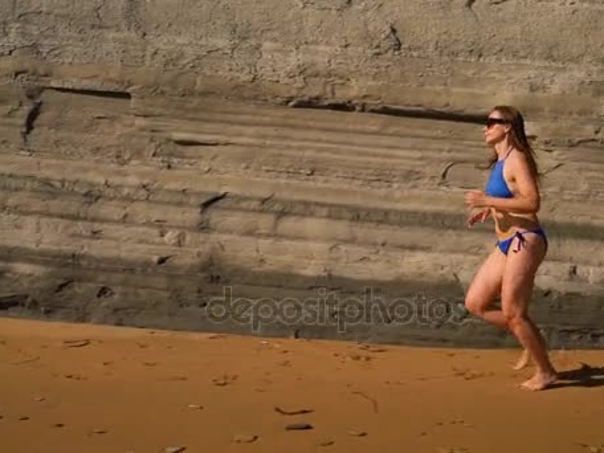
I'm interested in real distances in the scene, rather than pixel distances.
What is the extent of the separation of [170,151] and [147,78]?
0.47m

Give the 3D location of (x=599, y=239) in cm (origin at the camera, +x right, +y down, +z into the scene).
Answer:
(178, 8, 488)

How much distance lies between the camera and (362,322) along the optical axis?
15.9 feet

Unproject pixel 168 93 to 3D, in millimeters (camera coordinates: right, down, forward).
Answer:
(-820, -821, 5136)

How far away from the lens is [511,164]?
365 cm

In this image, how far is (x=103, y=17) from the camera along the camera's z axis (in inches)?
207

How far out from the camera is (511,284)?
3.59 meters

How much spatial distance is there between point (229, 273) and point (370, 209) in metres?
0.92

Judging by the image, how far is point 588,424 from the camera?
3.11 metres

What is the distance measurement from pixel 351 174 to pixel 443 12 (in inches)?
48.1

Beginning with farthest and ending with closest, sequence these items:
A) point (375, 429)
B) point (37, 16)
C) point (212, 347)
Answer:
point (37, 16)
point (212, 347)
point (375, 429)

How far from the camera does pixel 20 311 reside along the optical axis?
16.2ft

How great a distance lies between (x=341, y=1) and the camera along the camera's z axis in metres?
5.26

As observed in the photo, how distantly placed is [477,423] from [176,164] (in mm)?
2695

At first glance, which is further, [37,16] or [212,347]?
[37,16]

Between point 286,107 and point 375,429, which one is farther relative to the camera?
point 286,107

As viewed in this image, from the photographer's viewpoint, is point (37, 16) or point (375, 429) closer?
point (375, 429)

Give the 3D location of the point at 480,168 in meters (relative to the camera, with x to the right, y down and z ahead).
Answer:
(1.09, -0.35, 5.01)

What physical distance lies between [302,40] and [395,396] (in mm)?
2600

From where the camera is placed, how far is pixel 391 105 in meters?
5.07

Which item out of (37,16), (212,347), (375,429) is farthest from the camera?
(37,16)

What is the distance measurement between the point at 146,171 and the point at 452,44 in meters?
2.06

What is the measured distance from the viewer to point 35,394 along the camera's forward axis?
335 centimetres
